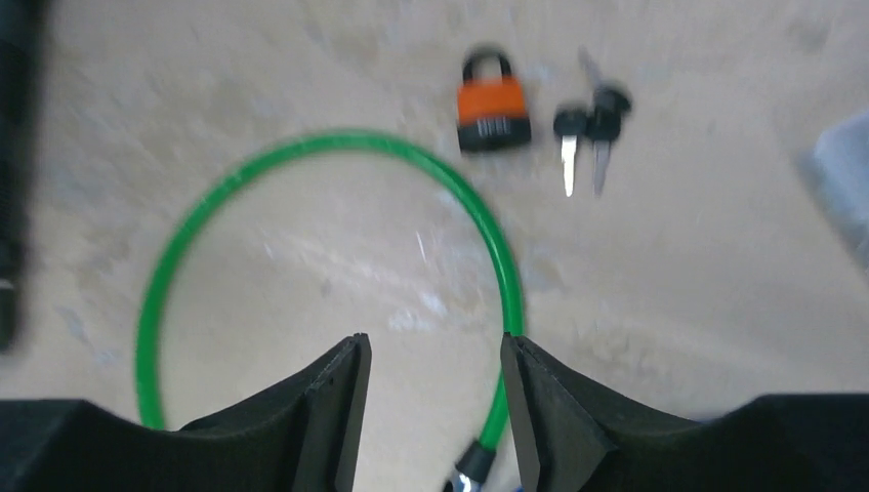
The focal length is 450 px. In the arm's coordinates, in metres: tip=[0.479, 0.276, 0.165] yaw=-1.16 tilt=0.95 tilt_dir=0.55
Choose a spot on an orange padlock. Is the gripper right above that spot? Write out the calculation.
Orange padlock: at (493, 113)
Where the gripper would land: (484, 319)
Error right in the image ~ 0.011 m
Error up in the image ~ 0.127 m
Image right, in the arm's axes = (cos(yaw), sin(yaw)) = (cos(-1.16), sin(-1.16)) = (0.399, -0.917)
Image up, in the arm's axes = (-sin(yaw), cos(yaw)) = (0.917, 0.399)
Move = error right * image right + error up * image up = 0.011 * (0.399, -0.917) + 0.127 * (0.917, 0.399) = (0.121, 0.041) m
Goal = tip + move = (0.479, 0.276) + (0.121, 0.041) = (0.600, 0.317) m
Length of the move = sqrt(0.121**2 + 0.041**2) = 0.128 m
Lined up (within 0.02 m)? 0.128 >= 0.02, so no
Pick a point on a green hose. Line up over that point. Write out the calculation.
Green hose: at (352, 138)
Where the gripper would land: (484, 319)
Error right in the image ~ -0.092 m
Error up in the image ~ 0.127 m
Image right, in the arm's axes = (cos(yaw), sin(yaw)) = (cos(-1.16), sin(-1.16)) = (0.399, -0.917)
Image up, in the arm's axes = (-sin(yaw), cos(yaw)) = (0.917, 0.399)
Move = error right * image right + error up * image up = -0.092 * (0.399, -0.917) + 0.127 * (0.917, 0.399) = (0.080, 0.135) m
Goal = tip + move = (0.479, 0.276) + (0.080, 0.135) = (0.559, 0.411) m
Length of the move = sqrt(0.080**2 + 0.135**2) = 0.157 m
Lined up before the move (within 0.02 m)? 0.157 >= 0.02, so no
